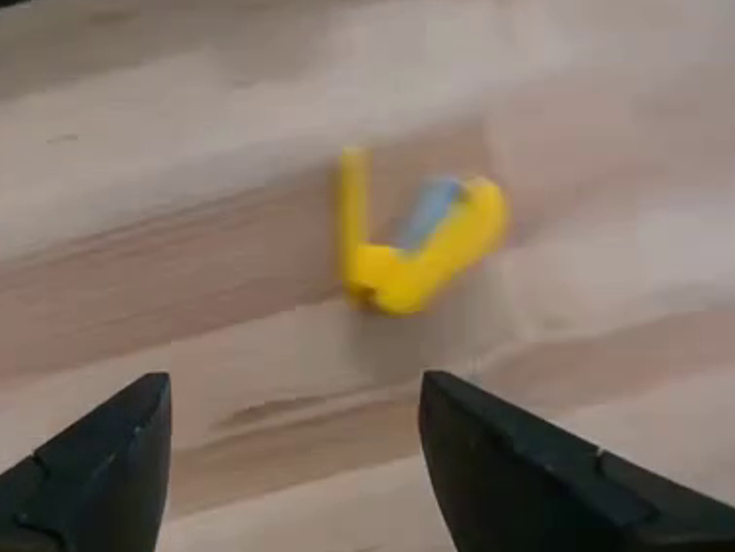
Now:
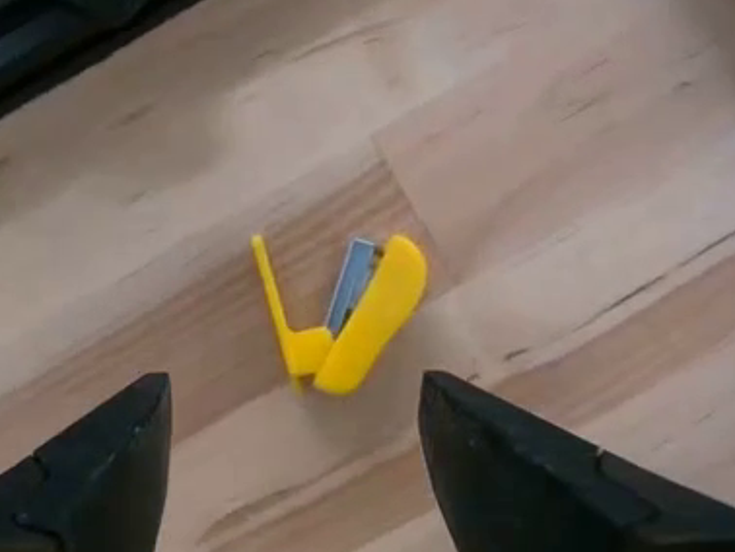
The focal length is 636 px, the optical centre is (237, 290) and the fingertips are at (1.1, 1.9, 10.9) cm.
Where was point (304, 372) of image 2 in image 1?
[366, 284]
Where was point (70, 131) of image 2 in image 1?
[189, 3]
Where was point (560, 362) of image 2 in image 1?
[595, 341]
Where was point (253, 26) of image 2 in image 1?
out of view
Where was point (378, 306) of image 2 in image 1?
[450, 244]
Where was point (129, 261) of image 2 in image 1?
[215, 144]
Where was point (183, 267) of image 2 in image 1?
[267, 164]
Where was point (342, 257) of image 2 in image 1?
[426, 189]
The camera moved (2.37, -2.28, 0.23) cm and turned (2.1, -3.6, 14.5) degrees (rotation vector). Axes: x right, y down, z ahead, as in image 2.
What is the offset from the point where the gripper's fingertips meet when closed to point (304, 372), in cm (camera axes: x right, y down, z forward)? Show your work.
Same point in image 1: (366, 284)
Lens distortion: small
Corrected for the turn = (366, 284) rotated by (-2.1, 3.6, -14.5) degrees = (405, 270)
Disparity in y = 270 - 372 = -102 px
Pixels from centre = 270 - 290 = -20 px
Depth = (focal length * move down - pixels from centre * move ahead) / disparity = (636 * (-2.28) - (-20) * 0.23) / (-102) = (-1450.08 - (-4.6)) / (-102) = -1445.48 / (-102) = 14.2 cm
Right of the camera = (x - centre x) * depth / focal length = (304 - 237) * 14.2 / 636 = 1.5 cm
Down from the camera = (y - centre y) * depth / focal length = (372 - 290) * 14.2 / 636 = 1.8 cm
From the fingertips = (right, down, depth) - fingertips = (1.5, 1.8, 14.2) - (1.1, 1.9, 10.9) = (0.4, -0.1, 3.3) cm
Between the fingers? no
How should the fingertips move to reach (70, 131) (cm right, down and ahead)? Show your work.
Same point in image 1: (189, 3)
Lens distortion: small
Corrected for the turn = (189, 3) rotated by (-2.1, 3.6, -14.5) degrees = (163, 48)
Disparity in x = 163 - 70 = 93 px
Pixels from centre = 163 - 237 = -74 px
Depth = (focal length * move right - pixels from centre * move ahead) / disparity = (636 * 2.37 - (-74) * 0.23) / 93 = (1507.32 - (-17.02)) / 93 = 1524.34 / 93 = 16.4 cm
Right of the camera = (x - centre x) * depth / focal length = (70 - 237) * 16.4 / 636 = -4.3 cm
Down from the camera = (y - centre y) * depth / focal length = (131 - 290) * 16.4 / 636 = -4.1 cm
From the fingertips = (right, down, depth) - fingertips = (-4.3, -4.1, 16.4) - (1.1, 1.9, 10.9) = (-5.4, -6.0, 5.5) cm
Between the fingers? no
